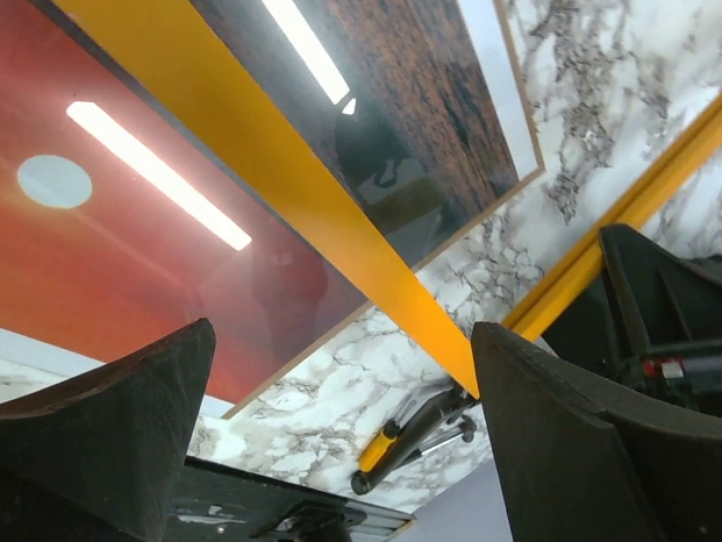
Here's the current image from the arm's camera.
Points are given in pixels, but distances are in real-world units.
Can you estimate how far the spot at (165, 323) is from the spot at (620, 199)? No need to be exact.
roughly 30 centimeters
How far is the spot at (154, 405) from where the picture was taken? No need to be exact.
roughly 11 centimeters
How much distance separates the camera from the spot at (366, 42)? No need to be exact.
roughly 21 centimeters
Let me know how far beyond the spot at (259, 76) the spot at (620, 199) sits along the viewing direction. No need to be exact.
roughly 10 centimeters
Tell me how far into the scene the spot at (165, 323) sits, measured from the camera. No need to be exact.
roughly 27 centimeters
